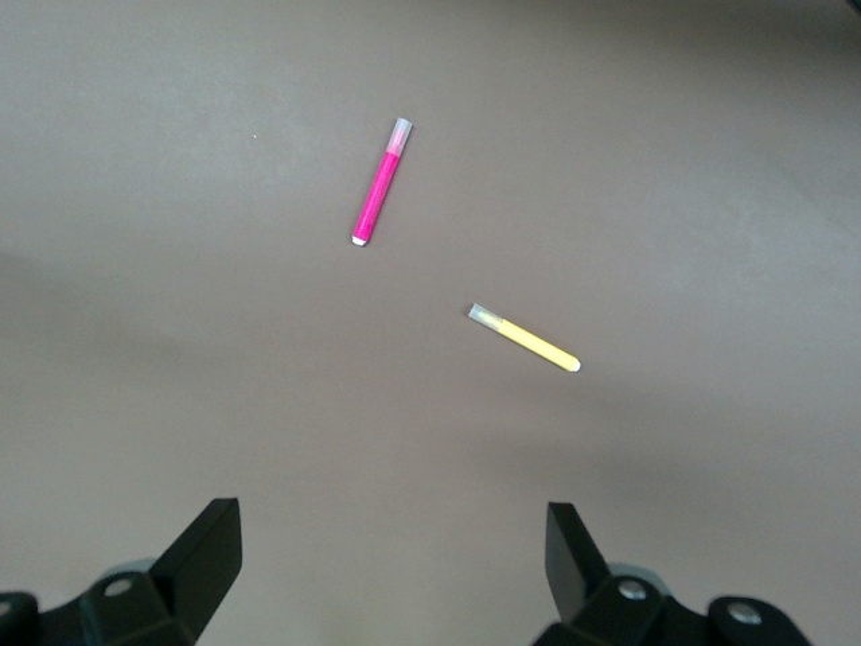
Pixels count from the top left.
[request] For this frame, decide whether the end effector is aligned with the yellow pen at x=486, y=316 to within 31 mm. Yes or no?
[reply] no
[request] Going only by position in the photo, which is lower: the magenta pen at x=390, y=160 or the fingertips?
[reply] The fingertips are lower in the photo.
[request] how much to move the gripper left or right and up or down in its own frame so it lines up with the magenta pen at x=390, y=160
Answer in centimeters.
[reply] In gripper coordinates, pointing the fingers straight at the magenta pen at x=390, y=160 calls for a shift of 3.0 cm left and 18.4 cm up.
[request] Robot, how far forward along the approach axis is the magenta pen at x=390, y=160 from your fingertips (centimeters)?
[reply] Only counting the approach direction, the magenta pen at x=390, y=160 is forward of the fingertip plane by 39.3 cm.
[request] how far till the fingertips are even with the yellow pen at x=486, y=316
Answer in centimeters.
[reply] Along the tool axis, the yellow pen at x=486, y=316 sits beyond the tool tip by 40.2 cm.
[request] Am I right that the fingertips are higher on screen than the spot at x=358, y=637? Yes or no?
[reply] Yes.
